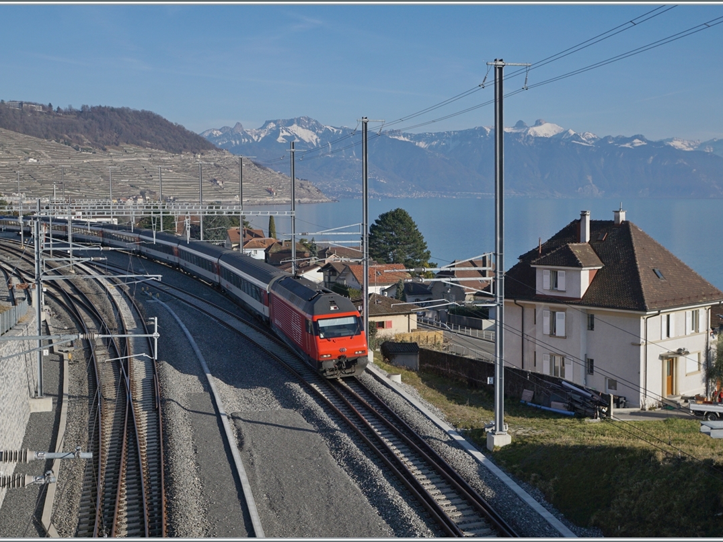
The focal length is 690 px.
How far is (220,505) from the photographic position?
46.9 feet

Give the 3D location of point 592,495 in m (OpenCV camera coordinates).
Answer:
(4.77, 4.62, 14.29)

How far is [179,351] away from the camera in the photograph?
26624 millimetres

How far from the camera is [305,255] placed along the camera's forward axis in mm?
72943

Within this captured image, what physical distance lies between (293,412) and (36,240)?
410 inches

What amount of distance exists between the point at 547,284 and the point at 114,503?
71.3 feet

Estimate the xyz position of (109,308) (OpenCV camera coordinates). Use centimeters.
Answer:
(-1340, 199, 3632)

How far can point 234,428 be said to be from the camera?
18519 millimetres

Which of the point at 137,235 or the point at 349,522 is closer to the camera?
the point at 349,522

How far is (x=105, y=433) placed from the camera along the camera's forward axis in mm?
19259

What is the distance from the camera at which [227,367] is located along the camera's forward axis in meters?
24.4

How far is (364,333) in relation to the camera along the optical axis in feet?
75.5

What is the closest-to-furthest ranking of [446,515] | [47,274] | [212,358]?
[446,515] < [212,358] < [47,274]

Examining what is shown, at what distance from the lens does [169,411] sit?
20.0m

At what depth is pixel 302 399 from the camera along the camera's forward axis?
20.7m

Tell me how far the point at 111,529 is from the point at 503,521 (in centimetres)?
776

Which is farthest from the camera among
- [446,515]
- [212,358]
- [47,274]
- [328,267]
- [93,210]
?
[328,267]

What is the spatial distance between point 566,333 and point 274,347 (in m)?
12.6

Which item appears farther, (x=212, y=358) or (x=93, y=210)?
(x=93, y=210)

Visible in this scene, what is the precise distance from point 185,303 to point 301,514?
24.1 m

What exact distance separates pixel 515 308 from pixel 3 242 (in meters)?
52.6

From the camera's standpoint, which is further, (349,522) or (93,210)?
(93,210)

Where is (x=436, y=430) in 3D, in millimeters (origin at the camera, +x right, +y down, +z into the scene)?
(1996, 4260, 18457)
